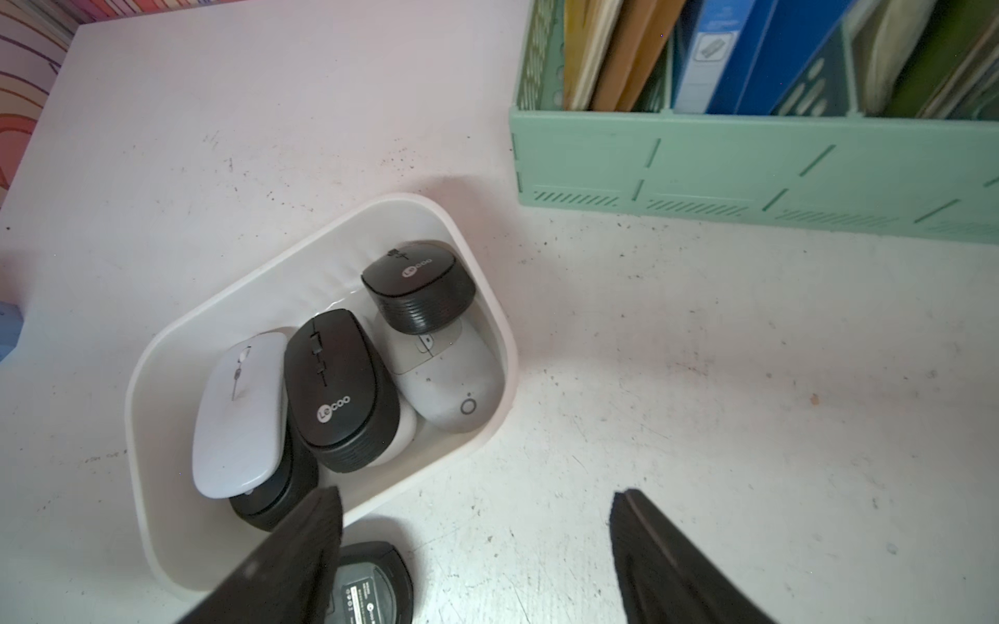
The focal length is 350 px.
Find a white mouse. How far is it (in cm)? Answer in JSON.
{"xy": [237, 449], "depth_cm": 22.5}
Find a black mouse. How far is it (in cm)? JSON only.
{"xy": [338, 380], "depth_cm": 21.2}
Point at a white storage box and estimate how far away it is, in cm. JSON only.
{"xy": [195, 538], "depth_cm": 22.4}
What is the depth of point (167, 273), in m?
0.338
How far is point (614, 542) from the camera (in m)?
0.094
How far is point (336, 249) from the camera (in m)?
0.249
